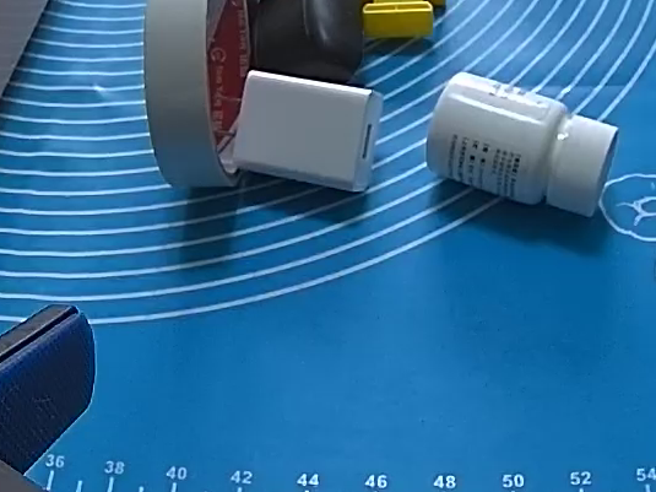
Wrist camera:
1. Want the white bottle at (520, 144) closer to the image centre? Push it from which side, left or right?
right
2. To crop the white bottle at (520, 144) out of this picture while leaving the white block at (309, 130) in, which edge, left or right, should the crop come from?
right
